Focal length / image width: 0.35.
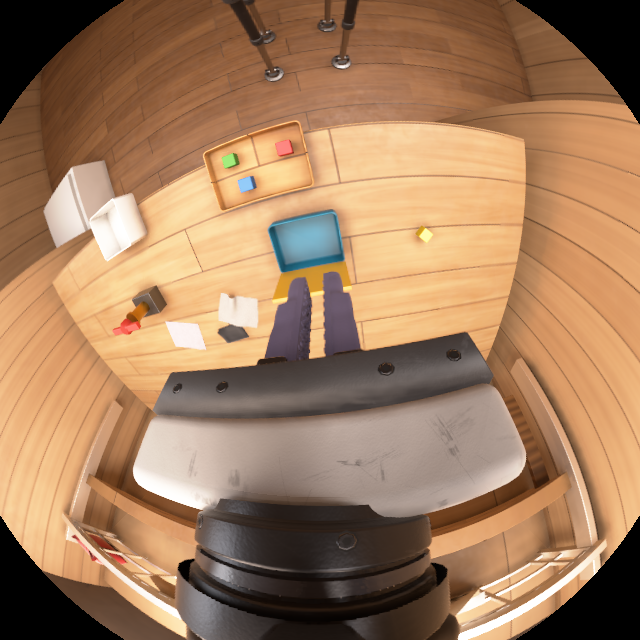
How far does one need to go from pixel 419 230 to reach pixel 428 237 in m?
0.026

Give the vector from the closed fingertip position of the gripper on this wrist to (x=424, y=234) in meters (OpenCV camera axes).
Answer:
(0.229, -0.164, 0.281)

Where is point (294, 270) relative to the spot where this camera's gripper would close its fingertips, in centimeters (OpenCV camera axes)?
(-5.2, -8.3, 31.7)

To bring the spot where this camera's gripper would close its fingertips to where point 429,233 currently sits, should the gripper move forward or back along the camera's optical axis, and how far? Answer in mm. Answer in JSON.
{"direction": "forward", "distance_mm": 278}

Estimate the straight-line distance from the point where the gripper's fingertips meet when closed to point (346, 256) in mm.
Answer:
372

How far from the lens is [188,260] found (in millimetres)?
492

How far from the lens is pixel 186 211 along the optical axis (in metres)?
0.416

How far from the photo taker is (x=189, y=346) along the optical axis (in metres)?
0.674

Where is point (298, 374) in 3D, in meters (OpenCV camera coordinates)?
(-0.006, 0.016, 0.064)

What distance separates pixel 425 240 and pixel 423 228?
27 millimetres

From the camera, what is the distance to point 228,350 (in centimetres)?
68.2

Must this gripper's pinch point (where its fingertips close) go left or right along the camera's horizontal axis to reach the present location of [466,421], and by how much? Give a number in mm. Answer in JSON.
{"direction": "right", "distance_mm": 35}

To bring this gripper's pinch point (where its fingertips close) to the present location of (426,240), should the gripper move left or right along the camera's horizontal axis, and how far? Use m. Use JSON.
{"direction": "right", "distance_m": 0.237}

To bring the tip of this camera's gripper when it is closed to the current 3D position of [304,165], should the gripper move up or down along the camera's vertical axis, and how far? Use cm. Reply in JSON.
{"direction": "up", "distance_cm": 28.1}

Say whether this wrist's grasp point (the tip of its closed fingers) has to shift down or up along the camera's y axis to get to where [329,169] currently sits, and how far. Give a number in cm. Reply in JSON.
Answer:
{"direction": "up", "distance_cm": 27.6}

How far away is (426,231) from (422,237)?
17 mm

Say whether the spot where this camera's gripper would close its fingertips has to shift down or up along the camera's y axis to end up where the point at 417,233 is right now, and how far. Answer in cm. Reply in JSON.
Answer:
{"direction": "up", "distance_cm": 17.1}

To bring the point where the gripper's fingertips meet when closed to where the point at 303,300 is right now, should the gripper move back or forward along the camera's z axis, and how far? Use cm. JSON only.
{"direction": "back", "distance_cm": 2.6}

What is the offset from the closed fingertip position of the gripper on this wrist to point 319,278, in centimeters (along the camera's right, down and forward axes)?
(0.1, -5.5, 26.3)

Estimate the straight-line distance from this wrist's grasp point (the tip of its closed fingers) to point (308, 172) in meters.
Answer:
0.354
